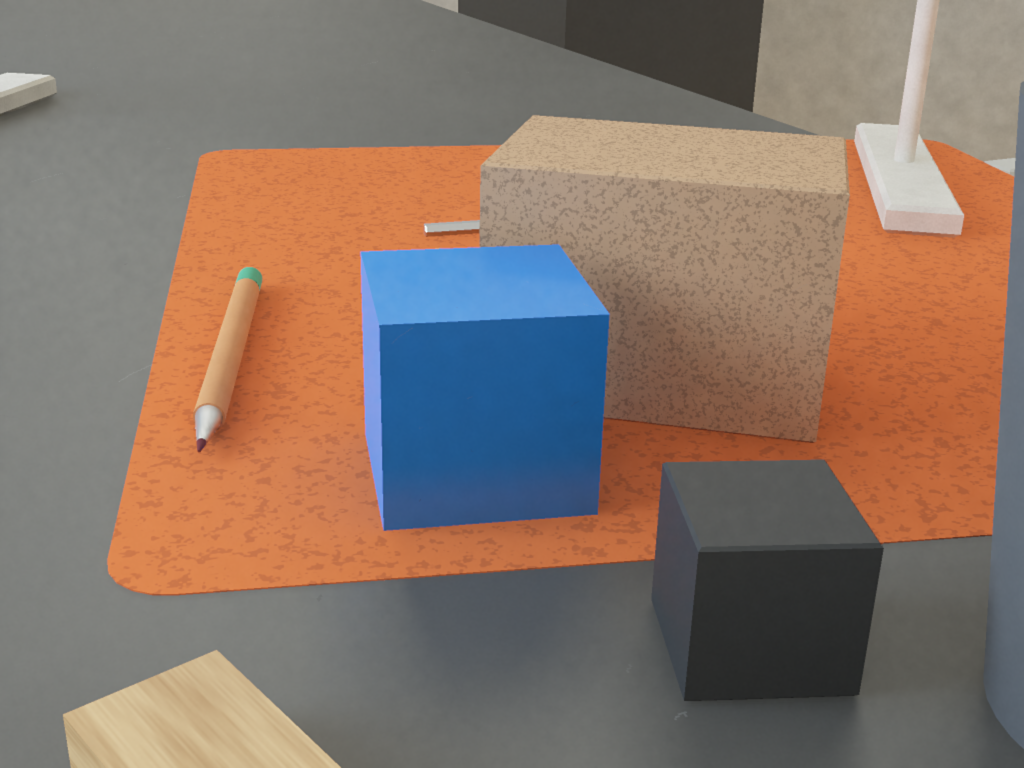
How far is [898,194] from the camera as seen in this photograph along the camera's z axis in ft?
1.690

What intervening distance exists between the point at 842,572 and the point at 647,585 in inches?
2.15

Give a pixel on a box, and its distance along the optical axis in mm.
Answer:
(689, 260), 317 mm

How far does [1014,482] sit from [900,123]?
1.273 feet

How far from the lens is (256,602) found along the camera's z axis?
257 millimetres

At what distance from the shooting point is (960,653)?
24.7cm

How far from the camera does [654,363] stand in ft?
1.082

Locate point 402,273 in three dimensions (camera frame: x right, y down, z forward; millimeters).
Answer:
(-26, -26, 293)

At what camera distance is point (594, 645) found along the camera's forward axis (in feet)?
0.807

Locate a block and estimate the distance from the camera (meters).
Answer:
[482,385], 0.273 meters

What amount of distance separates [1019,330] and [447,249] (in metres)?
0.149

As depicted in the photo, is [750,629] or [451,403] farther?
[451,403]

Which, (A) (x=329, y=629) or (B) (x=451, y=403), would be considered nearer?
(A) (x=329, y=629)

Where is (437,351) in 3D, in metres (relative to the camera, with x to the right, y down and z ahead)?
(-0.016, -0.007, 0.268)

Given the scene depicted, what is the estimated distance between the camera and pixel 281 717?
0.201 metres

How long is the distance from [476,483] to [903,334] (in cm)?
18.4

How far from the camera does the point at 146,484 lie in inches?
11.83

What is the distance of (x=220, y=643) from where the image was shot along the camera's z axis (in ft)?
0.800

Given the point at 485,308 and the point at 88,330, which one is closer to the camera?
the point at 485,308
